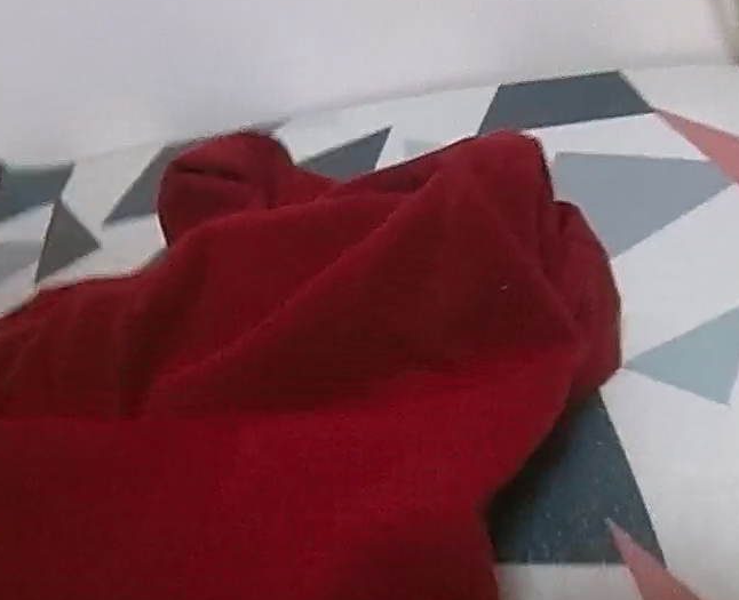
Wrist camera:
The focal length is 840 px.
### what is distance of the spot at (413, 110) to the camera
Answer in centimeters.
Approx. 55.6 centimeters.

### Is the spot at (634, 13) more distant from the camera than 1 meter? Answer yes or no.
No.

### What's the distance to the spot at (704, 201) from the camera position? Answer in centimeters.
Approx. 38.8 centimeters.

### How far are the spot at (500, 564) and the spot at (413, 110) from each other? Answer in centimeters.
Approx. 35.6 centimeters.

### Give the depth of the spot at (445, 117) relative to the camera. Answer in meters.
Approx. 0.531 meters.

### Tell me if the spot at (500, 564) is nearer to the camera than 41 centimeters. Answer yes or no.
Yes.

